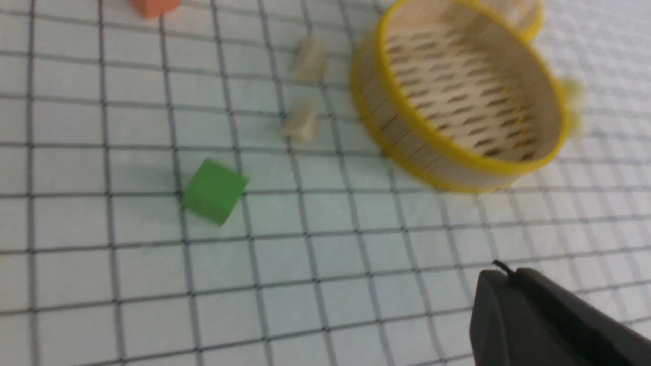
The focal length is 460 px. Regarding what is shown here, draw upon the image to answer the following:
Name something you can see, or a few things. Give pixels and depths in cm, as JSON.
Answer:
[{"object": "steamer", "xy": [456, 157], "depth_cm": 40.7}, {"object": "white dumplings", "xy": [303, 121], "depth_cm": 41.7}]

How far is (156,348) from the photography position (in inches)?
12.11

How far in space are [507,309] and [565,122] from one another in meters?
0.44

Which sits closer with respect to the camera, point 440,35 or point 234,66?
point 234,66

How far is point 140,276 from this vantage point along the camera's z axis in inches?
12.58

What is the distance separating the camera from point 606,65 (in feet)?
2.32

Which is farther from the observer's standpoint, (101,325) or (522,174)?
(522,174)

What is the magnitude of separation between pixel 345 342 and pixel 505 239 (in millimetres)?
209

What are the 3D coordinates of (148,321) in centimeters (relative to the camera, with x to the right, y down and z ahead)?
(-12.1, 9.0, 31.2)

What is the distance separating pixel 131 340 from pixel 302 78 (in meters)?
0.27

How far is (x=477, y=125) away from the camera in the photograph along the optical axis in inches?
18.86

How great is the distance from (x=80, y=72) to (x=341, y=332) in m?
0.29

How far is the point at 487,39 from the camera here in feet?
1.72

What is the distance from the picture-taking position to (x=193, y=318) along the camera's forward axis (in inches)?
12.72

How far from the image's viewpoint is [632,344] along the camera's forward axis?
0.09 meters

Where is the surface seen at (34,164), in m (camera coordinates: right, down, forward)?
(-0.204, -0.017, 0.320)

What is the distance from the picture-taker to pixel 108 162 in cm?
34.0
